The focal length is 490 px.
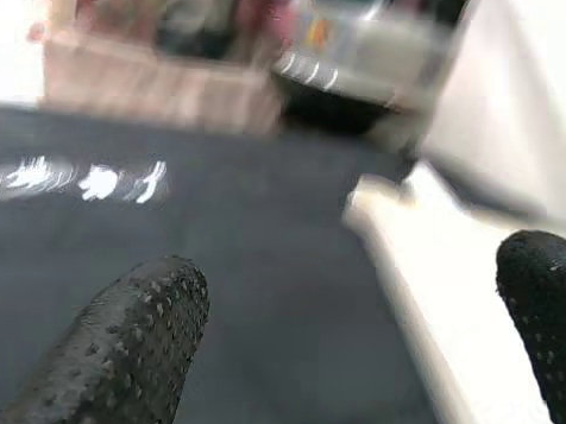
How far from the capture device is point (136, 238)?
1.323 ft

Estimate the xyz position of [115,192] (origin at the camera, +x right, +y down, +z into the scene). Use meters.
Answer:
(-0.153, -0.017, 0.460)

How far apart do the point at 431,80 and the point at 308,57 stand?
25.0cm

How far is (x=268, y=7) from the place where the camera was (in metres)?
1.11

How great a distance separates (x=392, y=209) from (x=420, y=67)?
0.52 meters

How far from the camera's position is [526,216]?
715 mm

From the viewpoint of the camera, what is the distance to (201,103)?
1088mm

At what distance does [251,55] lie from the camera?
1.15 m

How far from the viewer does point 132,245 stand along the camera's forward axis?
39.3cm

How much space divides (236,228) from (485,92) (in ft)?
2.06

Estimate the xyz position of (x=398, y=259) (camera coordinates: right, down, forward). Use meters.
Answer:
(0.110, 0.045, 0.450)

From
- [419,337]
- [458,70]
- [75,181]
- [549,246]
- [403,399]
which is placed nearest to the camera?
[549,246]

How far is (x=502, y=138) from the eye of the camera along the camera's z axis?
2.731 ft

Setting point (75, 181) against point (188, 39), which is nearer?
point (75, 181)

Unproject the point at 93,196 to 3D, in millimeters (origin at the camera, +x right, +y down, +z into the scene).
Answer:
(-167, -13, 442)

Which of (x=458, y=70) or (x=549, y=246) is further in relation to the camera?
(x=458, y=70)

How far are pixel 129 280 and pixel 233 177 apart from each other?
48.4cm

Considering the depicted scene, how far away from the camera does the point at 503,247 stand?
0.315 feet

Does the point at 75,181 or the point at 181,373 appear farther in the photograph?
the point at 75,181

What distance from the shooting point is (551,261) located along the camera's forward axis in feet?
0.27

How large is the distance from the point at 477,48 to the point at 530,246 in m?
0.91

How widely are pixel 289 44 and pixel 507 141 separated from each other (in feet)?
1.61

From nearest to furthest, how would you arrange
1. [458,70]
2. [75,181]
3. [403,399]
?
[403,399], [75,181], [458,70]
